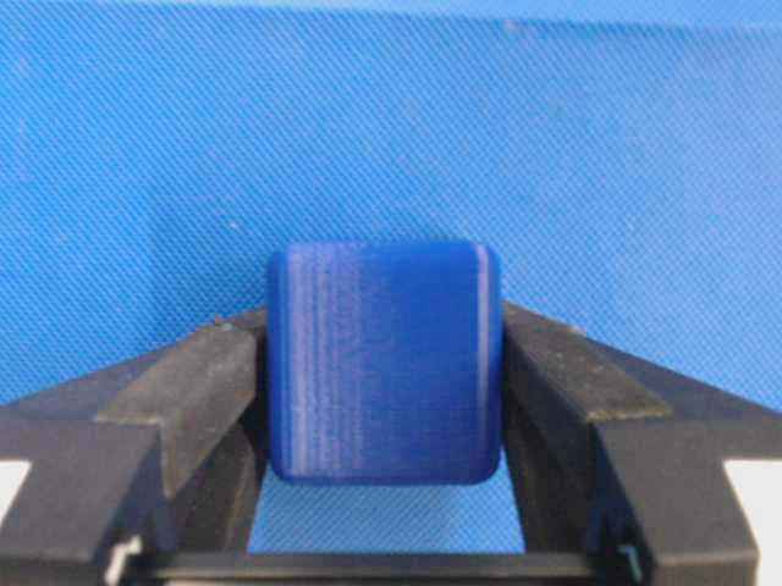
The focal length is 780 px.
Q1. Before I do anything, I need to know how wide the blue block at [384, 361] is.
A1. Approximately 0.039 metres.

